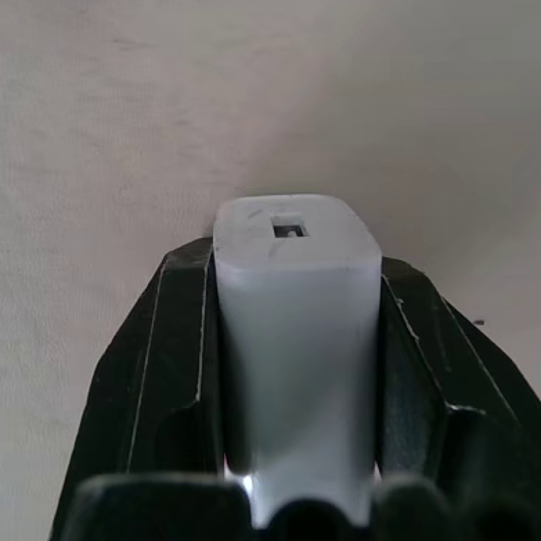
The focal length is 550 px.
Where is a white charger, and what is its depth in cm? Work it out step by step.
Location: (296, 244)
Edges: (227, 359), (375, 359)
Span in the image = 375 - 227 = 148 px
True span ~ 2.1 cm
Distance from the camera = focal length * true span / span in the image = 550 * 2.1 / 148 = 7.8 cm
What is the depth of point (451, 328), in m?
0.069
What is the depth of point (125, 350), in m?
0.066
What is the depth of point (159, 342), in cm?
6.6
